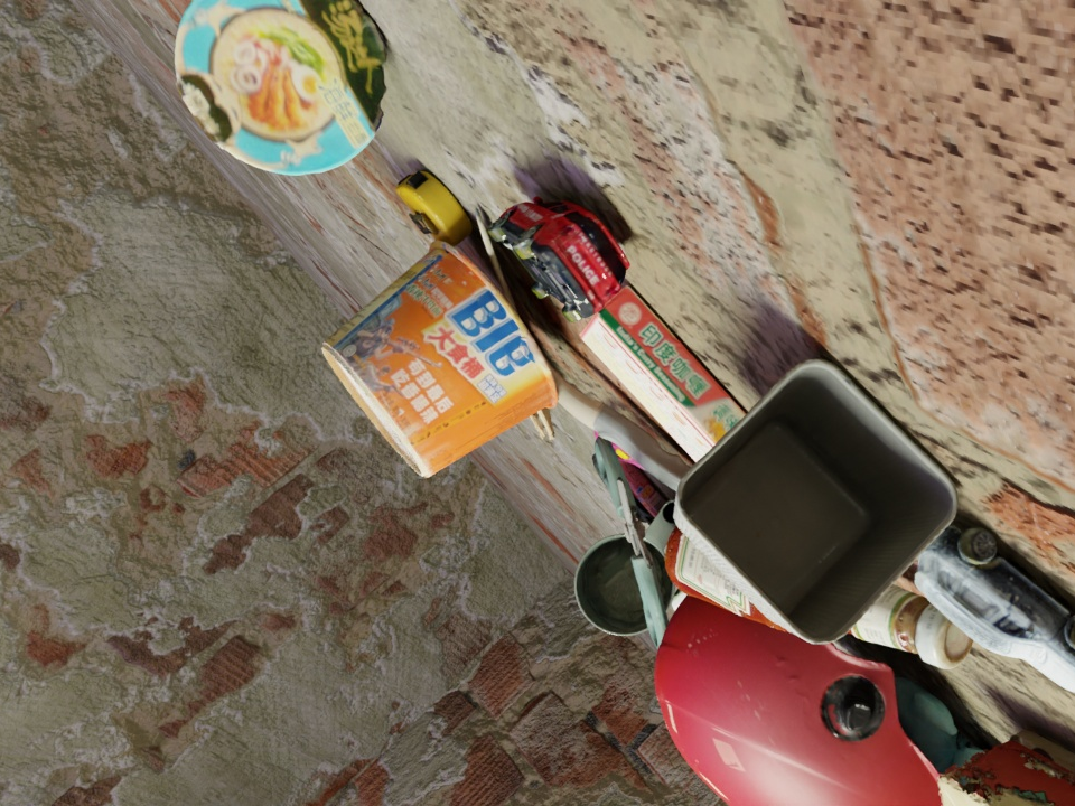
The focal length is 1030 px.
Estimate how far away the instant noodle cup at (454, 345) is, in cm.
74.7
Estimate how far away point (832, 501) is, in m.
0.422
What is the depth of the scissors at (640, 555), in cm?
79.5
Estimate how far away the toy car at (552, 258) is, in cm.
53.2
